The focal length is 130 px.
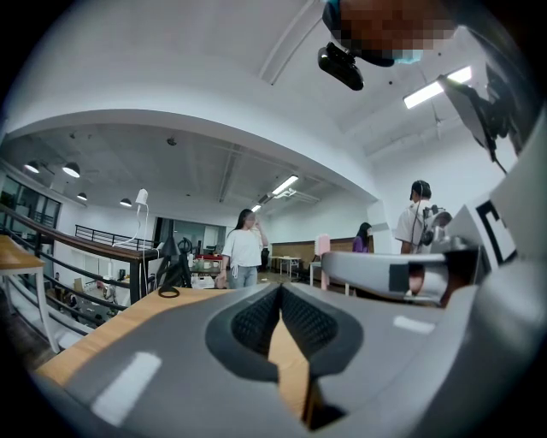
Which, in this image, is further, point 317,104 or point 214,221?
point 214,221

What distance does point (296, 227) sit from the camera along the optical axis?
5.125 m

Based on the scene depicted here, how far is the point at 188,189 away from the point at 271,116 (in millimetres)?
5283

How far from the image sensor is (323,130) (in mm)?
1718

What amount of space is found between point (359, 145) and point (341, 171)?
4.618ft

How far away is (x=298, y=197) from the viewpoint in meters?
4.070

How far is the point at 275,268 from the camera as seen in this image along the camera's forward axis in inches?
226.75

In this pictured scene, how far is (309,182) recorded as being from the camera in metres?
4.044

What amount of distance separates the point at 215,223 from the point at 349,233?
17.070 feet

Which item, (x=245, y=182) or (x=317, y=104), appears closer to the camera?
(x=317, y=104)

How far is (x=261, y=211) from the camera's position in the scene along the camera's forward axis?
634.3 cm

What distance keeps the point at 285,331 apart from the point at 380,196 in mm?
3095

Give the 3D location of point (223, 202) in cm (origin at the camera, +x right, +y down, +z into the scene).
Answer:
(-245.8, -78.7, 573.3)

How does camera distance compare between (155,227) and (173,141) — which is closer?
(173,141)

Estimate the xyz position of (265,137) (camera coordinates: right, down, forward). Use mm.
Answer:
(-108, -801, 1137)

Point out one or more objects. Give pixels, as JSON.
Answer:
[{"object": "toothbrush", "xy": [321, 247]}]

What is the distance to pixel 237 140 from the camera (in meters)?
1.149

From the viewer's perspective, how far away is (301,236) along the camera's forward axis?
483.7 centimetres
